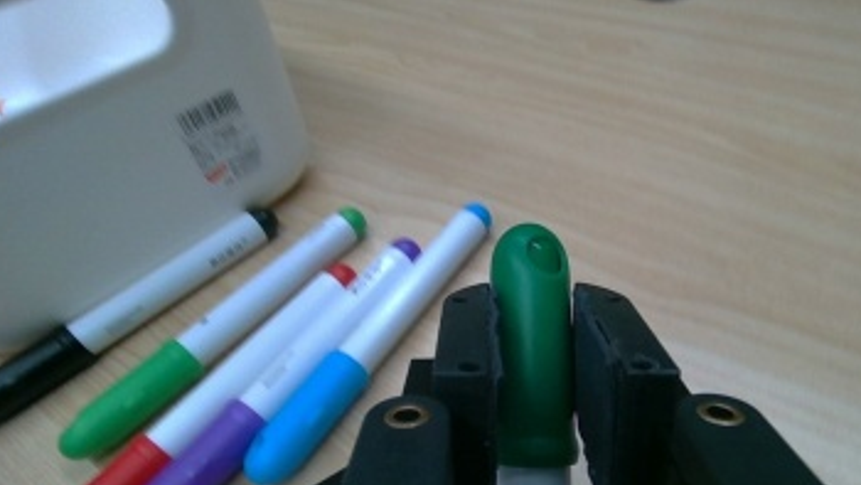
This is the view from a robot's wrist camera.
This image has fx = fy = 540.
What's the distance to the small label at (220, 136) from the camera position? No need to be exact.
It's 21 centimetres away.

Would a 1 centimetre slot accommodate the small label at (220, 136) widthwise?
Nope.

